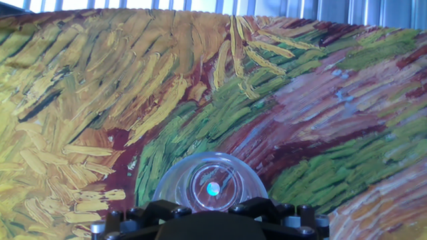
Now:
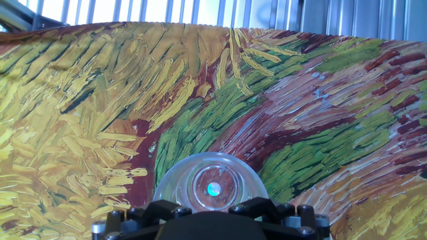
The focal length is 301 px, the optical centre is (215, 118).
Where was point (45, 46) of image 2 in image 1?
[1, 38]
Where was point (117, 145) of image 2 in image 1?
[88, 161]
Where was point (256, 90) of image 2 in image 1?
[263, 92]
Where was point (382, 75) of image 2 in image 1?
[418, 73]
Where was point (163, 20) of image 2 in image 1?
[149, 6]
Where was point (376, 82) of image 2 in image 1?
[411, 82]
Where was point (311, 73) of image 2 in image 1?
[332, 70]
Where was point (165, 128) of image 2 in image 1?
[148, 139]
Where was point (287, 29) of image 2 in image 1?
[301, 16]
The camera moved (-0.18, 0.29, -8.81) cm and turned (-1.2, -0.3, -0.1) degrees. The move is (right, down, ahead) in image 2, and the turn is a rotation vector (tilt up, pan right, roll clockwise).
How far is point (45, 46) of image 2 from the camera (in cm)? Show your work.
Match in image 1: (1, 38)
Lens distortion: small
Without the rotation = (1, 38) rotated by (1.2, 0.3, 0.1) degrees = (2, 31)
Parallax in x = 2 − 45 = -43 px
Pixels from centre = 2 − 215 = -213 px
Depth = (focal length × move right − pixels from centre × move ahead) / parallax = (301 × (-0.18) − (-213) × (-8.81)) / (-43) = (-54.18 − 1876.53) / (-43) = -1930.71 / (-43) = 44.9 cm
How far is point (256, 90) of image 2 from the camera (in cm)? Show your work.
Match in image 1: (263, 92)
Lens distortion: small
Without the rotation = (263, 92) rotated by (1.2, 0.3, 0.1) degrees = (265, 86)
Parallax in x = 265 − 256 = 9 px, too small to triangulate
Depth by eye ≈ 44.8 cm
